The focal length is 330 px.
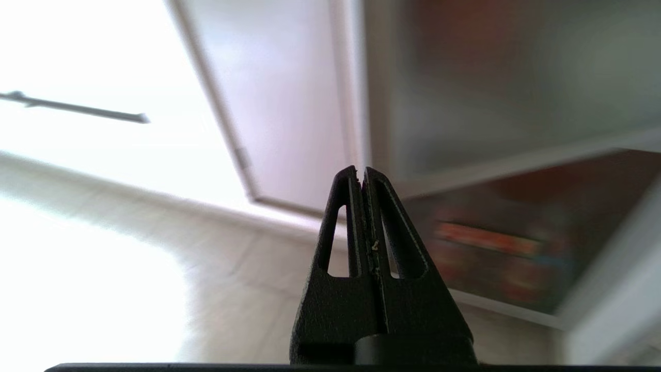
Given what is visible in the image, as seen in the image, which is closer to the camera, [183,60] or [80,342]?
[183,60]

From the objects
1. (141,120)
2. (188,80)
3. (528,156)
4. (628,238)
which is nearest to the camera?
(528,156)

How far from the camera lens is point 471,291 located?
3.708ft

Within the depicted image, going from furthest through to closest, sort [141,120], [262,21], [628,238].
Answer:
[141,120], [262,21], [628,238]

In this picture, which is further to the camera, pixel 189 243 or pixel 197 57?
pixel 189 243

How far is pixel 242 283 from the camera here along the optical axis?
1516mm

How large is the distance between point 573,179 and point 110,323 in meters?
1.78

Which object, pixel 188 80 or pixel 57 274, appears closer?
pixel 188 80

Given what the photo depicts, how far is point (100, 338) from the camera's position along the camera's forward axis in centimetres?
142.7

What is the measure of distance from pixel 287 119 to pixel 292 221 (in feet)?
1.90

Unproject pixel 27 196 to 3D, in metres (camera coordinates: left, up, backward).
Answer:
(1.979, -0.052, -2.164)

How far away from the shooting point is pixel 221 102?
1253 millimetres

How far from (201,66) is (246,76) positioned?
17.7cm

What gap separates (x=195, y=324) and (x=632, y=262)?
148.4 cm

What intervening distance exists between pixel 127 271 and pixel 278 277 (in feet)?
2.54

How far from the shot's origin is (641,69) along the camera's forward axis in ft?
1.39

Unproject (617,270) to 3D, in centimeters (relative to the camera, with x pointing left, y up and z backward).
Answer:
(-69.9, -20.2, -82.2)

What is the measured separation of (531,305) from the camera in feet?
3.47

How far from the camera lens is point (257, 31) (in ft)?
3.21

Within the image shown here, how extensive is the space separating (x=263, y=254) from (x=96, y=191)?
128.1 cm

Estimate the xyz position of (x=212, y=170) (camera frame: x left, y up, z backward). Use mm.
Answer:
(555, 79, -1551)

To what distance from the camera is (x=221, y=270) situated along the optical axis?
1579mm

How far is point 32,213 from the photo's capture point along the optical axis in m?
2.04
